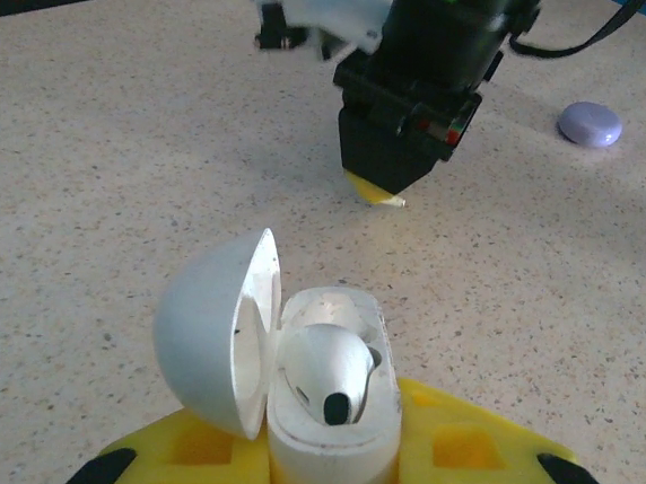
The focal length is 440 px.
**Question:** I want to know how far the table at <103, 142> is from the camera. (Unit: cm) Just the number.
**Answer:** 33.8

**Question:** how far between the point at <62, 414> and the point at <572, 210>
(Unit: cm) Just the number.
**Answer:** 34.9

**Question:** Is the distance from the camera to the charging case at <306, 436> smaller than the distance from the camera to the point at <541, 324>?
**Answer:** Yes

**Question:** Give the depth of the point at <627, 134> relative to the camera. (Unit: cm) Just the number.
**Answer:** 39.0

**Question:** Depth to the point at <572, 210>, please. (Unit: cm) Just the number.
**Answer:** 32.5

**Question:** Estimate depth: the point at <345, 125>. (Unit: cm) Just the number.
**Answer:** 24.3

